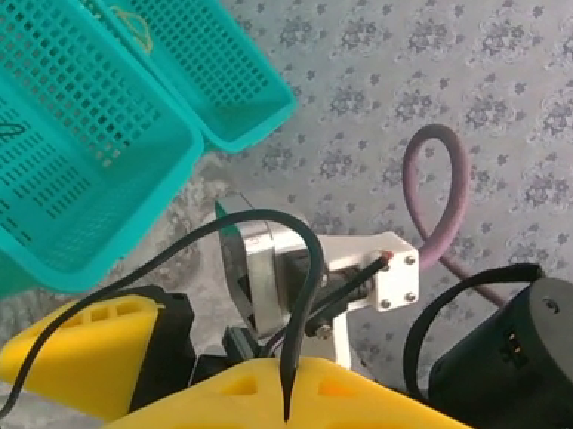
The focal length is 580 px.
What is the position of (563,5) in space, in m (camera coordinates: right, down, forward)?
(0.306, -0.232, 0.629)

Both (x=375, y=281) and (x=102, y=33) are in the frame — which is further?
(x=102, y=33)

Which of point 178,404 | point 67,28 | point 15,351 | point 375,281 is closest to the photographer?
point 178,404

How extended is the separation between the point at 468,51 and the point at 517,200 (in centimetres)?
18.8

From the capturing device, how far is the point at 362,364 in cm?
77.2

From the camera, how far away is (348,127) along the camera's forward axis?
76.2 centimetres

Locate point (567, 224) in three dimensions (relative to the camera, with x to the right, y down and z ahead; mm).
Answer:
(329, 11, 684)

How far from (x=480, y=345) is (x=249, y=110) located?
0.59m

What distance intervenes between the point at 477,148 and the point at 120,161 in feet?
1.38

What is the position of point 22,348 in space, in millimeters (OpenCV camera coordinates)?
(-104, 52, 229)

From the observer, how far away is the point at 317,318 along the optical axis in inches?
7.42

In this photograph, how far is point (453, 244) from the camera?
743 millimetres

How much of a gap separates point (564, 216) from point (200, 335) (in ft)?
1.45

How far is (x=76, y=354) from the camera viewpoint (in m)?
0.24

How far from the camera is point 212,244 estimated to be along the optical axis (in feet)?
2.12

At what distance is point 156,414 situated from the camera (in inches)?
2.91

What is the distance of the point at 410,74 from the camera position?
714 millimetres

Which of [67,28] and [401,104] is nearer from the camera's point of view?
[67,28]

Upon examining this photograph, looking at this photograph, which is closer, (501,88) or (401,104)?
(501,88)

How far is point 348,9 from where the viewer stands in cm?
72.5

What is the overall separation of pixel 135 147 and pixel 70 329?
33.5cm

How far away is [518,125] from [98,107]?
47.2cm

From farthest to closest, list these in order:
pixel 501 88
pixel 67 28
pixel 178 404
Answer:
1. pixel 501 88
2. pixel 67 28
3. pixel 178 404
